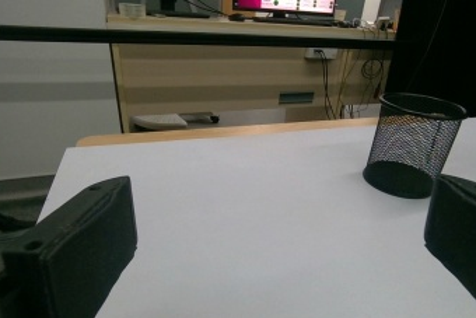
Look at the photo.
Estimate the physical length of the cup at (419, 121) from the picture. Roughly is fine.
5 in
